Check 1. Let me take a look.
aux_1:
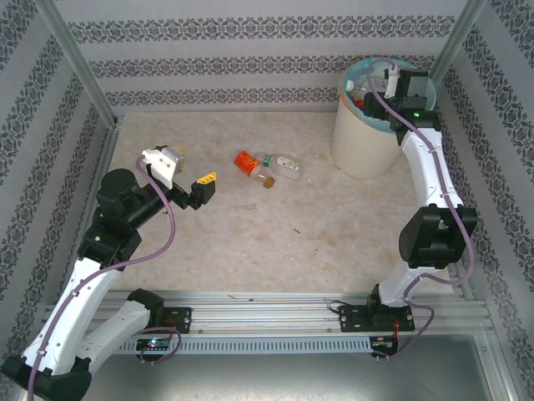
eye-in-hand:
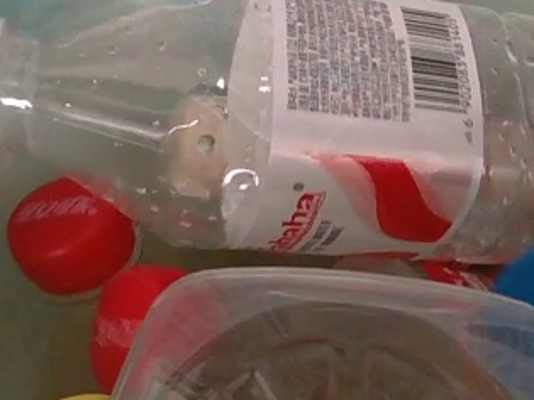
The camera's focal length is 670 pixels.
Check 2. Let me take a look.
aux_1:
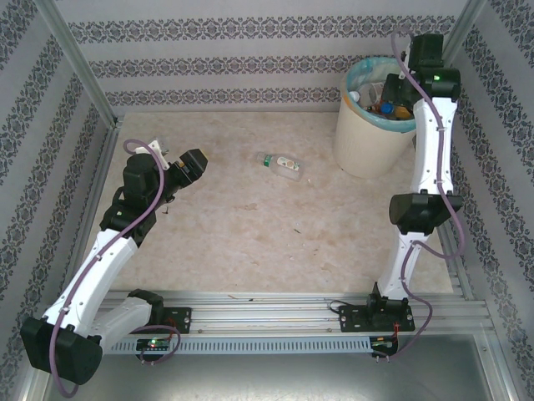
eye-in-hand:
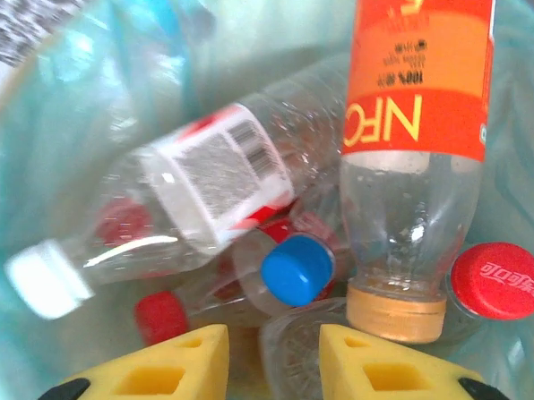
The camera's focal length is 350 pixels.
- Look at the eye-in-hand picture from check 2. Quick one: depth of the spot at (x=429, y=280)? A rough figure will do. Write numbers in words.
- one hundred thirty-five millimetres
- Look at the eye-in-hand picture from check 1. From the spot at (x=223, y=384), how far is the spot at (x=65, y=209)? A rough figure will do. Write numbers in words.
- one hundred thirteen millimetres
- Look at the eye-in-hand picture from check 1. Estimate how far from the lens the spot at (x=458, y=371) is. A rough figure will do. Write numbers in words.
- seventy-eight millimetres
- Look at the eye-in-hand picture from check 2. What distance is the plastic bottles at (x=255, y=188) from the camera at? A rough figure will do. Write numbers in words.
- one hundred sixty-three millimetres
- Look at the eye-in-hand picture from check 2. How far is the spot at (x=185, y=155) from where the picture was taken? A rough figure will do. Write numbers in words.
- one hundred fifty-four millimetres
